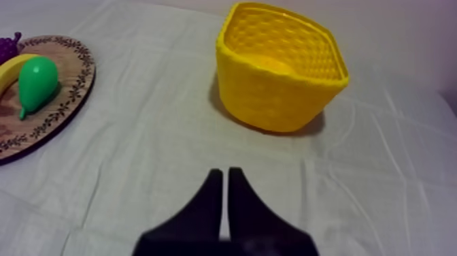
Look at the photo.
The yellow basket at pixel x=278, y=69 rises 107 mm from the work surface.
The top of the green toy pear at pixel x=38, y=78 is 56 mm above the work surface.
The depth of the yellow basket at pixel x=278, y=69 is 484 mm.
